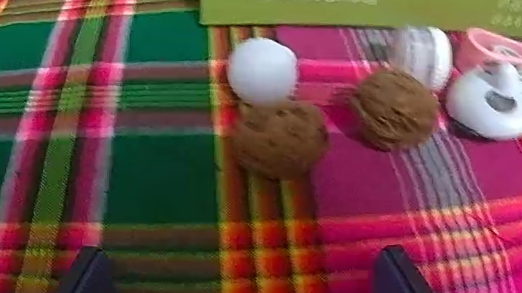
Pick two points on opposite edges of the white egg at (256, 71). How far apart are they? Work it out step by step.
True span: about 2.5 cm
Edges: (227, 71), (297, 71)
Span in pixels = 297 - 227 = 70 px
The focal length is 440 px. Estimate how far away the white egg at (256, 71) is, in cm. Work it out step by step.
Depth = focal length * true span / span in pixels = 440 * 2.5 / 70 = 15.7 cm
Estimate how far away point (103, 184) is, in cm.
14.1
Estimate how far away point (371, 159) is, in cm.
15.3
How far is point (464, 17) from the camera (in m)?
0.199
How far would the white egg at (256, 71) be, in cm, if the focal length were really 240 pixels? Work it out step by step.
Depth = focal length * true span / span in pixels = 240 * 2.5 / 70 = 8.6 cm
